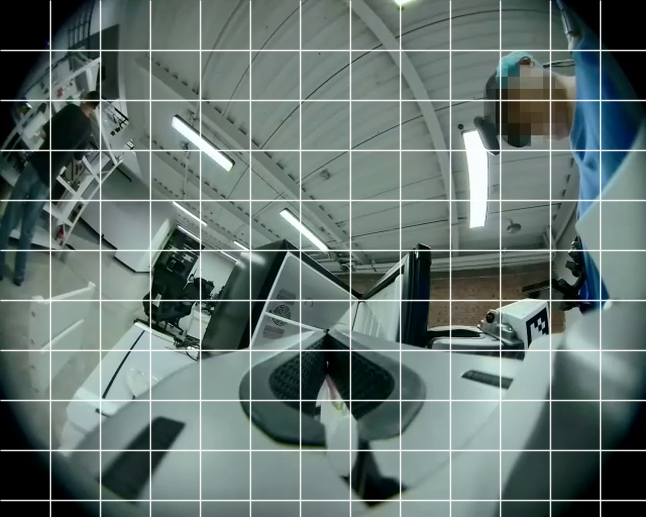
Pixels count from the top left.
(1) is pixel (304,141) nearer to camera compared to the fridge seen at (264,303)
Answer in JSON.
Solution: {"answer": false}
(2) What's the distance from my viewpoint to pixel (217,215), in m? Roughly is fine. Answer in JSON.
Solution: {"answer_m": 3.8}
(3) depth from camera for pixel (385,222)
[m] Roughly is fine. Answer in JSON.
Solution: {"answer_m": 2.5}
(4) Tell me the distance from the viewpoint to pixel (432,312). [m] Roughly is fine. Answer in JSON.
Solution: {"answer_m": 2.3}
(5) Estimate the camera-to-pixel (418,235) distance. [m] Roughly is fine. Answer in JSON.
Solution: {"answer_m": 2.4}
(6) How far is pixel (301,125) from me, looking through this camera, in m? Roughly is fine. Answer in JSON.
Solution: {"answer_m": 1.4}
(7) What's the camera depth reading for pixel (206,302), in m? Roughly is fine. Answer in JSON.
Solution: {"answer_m": 4.3}
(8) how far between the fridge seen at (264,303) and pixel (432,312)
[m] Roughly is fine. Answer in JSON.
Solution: {"answer_m": 3.0}
